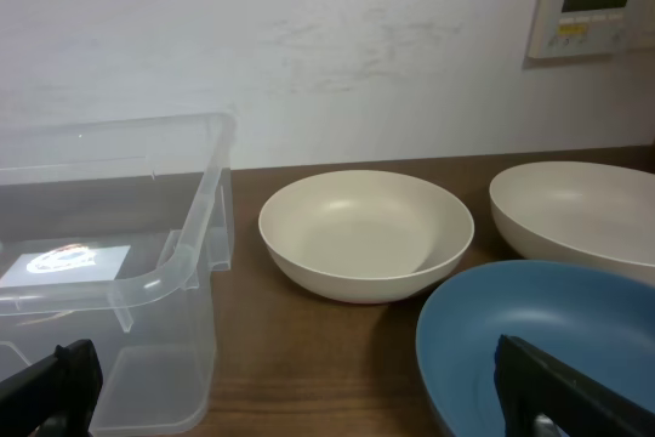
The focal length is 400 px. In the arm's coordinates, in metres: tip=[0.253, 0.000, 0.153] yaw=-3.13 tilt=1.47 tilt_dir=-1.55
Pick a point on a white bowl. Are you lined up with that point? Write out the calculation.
White bowl: pixel (368, 231)
Going straight down, the gripper lands: below the image
Offset right in the image ~ 0.078 m
Offset up in the image ~ 0.308 m
Image right, in the arm's axes = (cos(yaw), sin(yaw)) = (cos(-3.13), sin(-3.13)) = (-1.000, -0.012)
Image up, in the arm's axes = (-sin(yaw), cos(yaw)) = (0.012, -1.000)
Move = offset right * image right + offset up * image up = 0.078 * (-1.000, -0.012) + 0.308 * (0.012, -1.000) = (-0.074, -0.309) m
New position = tip + move = (0.253, 0.000) + (-0.074, -0.309) = (0.179, -0.309) m
Length of the move = sqrt((-0.074)**2 + (-0.309)**2) = 0.318 m
Lined up (within 0.02 m)? 0.318 >= 0.02, so no
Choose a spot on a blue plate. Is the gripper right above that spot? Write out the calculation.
Blue plate: pixel (591, 316)
Going straight down, the gripper lands: below the image
Offset right in the image ~ 0.214 m
Offset up in the image ~ 0.149 m
Image right, in the arm's axes = (cos(yaw), sin(yaw)) = (cos(-3.13), sin(-3.13)) = (-1.000, -0.012)
Image up, in the arm's axes = (-sin(yaw), cos(yaw)) = (0.012, -1.000)
Move = offset right * image right + offset up * image up = 0.214 * (-1.000, -0.012) + 0.149 * (0.012, -1.000) = (-0.212, -0.152) m
New position = tip + move = (0.253, 0.000) + (-0.212, -0.152) = (0.041, -0.152) m
Length of the move = sqrt((-0.212)**2 + (-0.152)**2) = 0.261 m
Lined up (within 0.02 m)? 0.261 >= 0.02, so no
